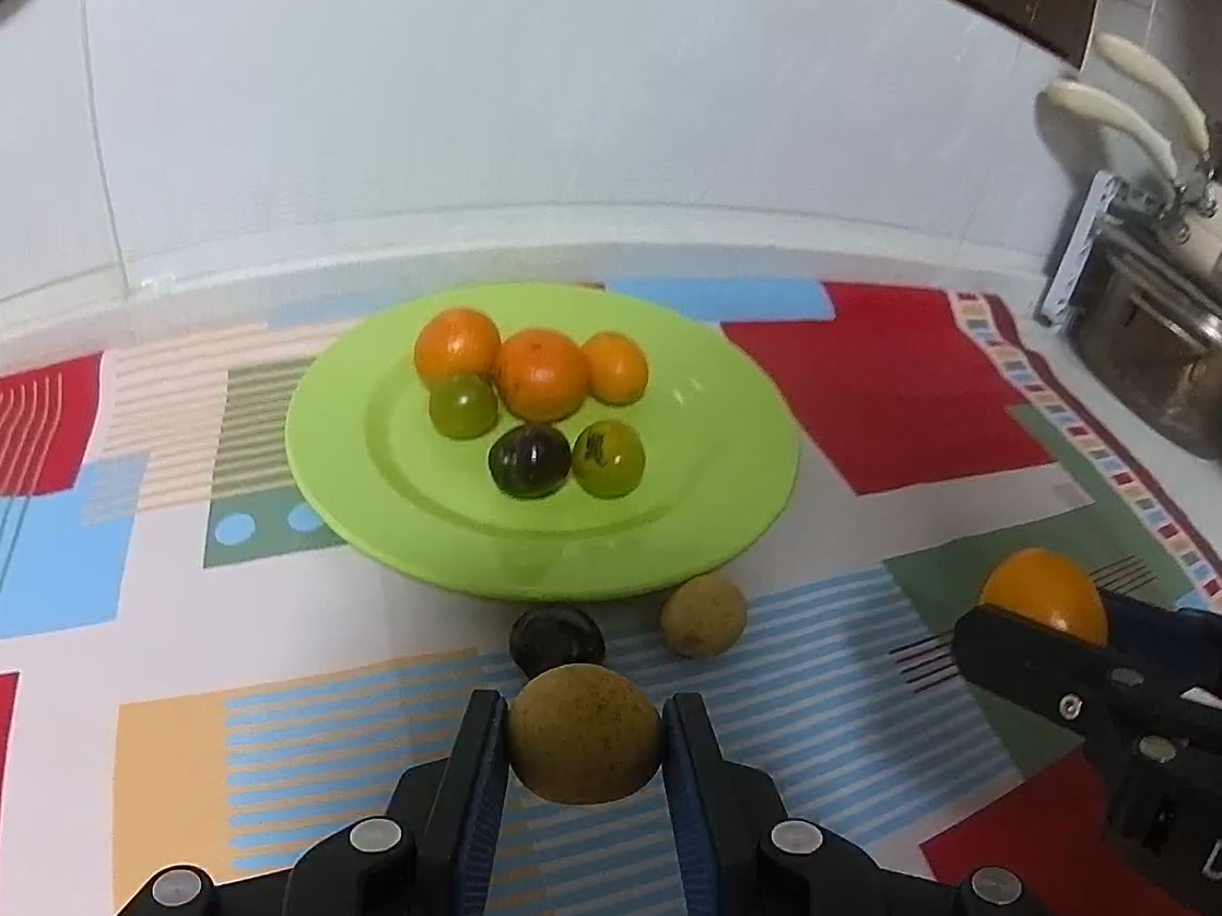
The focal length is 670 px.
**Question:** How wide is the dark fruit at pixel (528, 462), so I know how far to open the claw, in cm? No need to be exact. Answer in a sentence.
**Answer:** The dark fruit at pixel (528, 462) is approximately 3cm in width.

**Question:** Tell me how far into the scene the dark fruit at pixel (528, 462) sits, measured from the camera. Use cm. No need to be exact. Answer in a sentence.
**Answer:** The z-distance from the camera to the dark fruit at pixel (528, 462) is 24cm.

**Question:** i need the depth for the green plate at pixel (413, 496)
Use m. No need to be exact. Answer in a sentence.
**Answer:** Seen from the camera, the green plate at pixel (413, 496) lies at a depth of 0.25m.

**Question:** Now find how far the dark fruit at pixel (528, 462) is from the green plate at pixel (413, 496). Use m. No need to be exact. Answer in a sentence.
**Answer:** distance from the green plate at pixel (413, 496) to the dark fruit at pixel (528, 462) is roughly 0.05m

